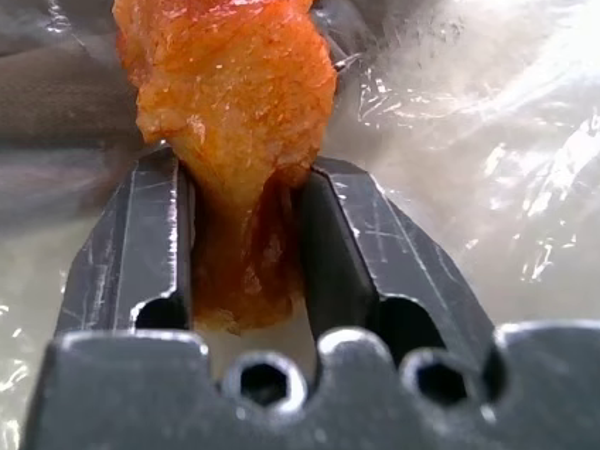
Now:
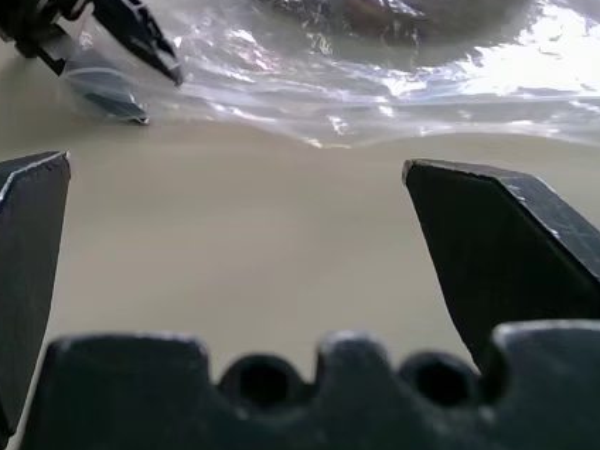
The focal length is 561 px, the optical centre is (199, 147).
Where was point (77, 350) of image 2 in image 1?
on the gripper
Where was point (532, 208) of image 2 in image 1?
on the gripper
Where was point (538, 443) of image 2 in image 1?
on the gripper
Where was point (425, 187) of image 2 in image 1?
on the gripper
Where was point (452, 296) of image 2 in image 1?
on the gripper
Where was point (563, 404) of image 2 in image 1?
on the gripper
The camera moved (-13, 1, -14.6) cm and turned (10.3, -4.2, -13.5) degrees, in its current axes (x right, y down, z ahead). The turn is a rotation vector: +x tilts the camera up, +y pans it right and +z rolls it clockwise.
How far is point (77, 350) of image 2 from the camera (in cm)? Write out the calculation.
Match in image 1: it moves with the camera, so can't triangulate
Depth ≈ 5.1 cm
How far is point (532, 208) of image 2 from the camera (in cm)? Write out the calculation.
Match in image 1: it moves with the camera, so can't triangulate
Depth ≈ 6.9 cm
